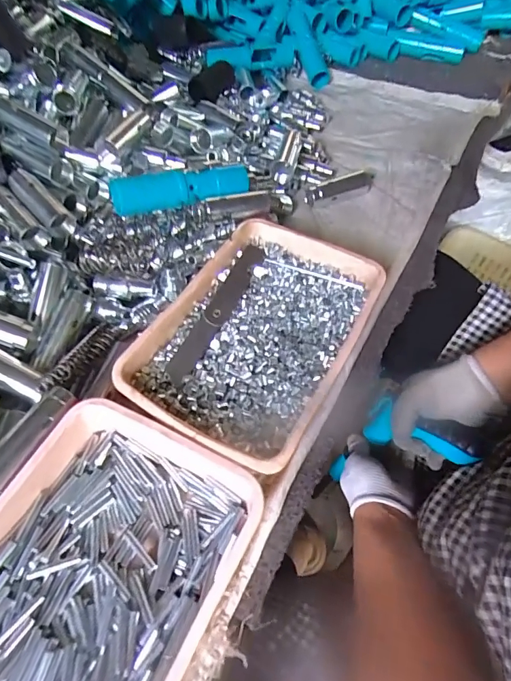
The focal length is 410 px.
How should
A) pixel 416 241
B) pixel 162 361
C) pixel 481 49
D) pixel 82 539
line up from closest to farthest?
1. pixel 82 539
2. pixel 162 361
3. pixel 416 241
4. pixel 481 49

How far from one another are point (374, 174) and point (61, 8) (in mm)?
430

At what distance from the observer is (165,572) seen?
0.241 metres

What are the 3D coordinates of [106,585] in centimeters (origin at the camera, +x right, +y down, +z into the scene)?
(-8.7, 14.3, 23.7)

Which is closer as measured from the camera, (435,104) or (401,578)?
(401,578)

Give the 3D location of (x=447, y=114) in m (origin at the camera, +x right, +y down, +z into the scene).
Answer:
(0.258, -0.304, 0.546)

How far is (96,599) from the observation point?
234mm

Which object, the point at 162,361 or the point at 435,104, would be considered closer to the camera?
the point at 162,361

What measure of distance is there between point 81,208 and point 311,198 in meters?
0.232

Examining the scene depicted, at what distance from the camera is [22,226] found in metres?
0.337

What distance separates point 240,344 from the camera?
32.3 centimetres

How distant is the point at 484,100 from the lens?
0.560 meters

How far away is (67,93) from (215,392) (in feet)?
1.069

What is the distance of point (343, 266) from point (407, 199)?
6.41 inches

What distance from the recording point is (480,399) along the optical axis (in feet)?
1.351

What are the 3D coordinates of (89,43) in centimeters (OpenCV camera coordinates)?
(-18.9, -33.8, 46.3)

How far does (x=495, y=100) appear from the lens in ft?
1.803

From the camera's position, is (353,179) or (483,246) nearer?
(353,179)

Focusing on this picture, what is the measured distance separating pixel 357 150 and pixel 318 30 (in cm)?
26.9

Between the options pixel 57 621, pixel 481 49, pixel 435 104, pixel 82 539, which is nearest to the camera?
pixel 57 621

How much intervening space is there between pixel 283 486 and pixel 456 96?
1.946ft

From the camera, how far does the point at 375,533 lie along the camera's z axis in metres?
0.387

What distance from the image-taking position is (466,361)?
41.7 centimetres
